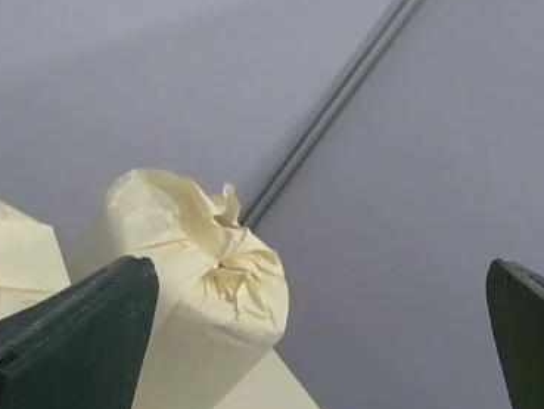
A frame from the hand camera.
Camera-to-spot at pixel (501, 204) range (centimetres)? approximately 80cm
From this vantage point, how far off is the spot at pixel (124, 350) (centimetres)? approximately 13cm
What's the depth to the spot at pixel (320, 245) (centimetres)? approximately 94cm
